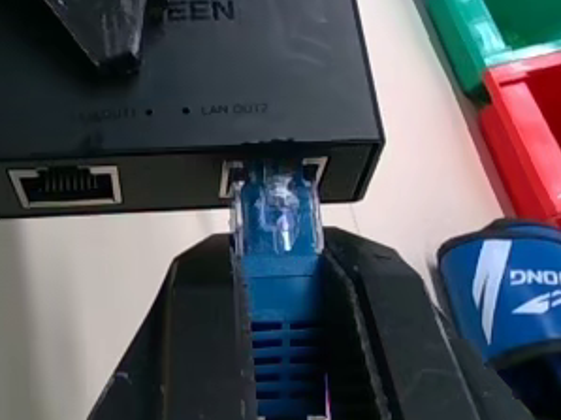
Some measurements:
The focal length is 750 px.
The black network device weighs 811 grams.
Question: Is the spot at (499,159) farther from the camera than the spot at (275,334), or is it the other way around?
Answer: spot at (499,159)

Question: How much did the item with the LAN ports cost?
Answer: I can't tell its price from the photo.

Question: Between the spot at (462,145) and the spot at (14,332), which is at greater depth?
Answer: spot at (462,145)

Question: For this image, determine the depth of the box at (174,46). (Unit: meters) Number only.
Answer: 0.105

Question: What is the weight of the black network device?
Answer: The black network device weighs 811 grams.

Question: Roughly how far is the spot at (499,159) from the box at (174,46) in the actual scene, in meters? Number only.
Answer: 0.416

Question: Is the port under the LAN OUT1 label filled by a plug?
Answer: No, it's empty.

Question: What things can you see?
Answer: A black network device, a blue cable plug, black gripper fingers, green and red bins, and a blue item with white markings.

